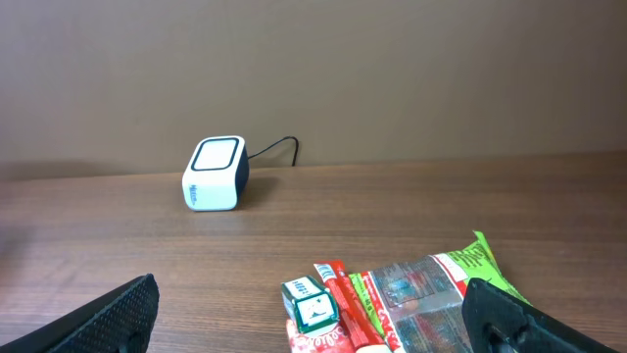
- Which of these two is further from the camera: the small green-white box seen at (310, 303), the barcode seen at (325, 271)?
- The barcode
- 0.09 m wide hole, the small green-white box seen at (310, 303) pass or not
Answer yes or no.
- Yes
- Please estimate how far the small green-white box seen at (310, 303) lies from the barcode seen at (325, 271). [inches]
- About 2.4 in
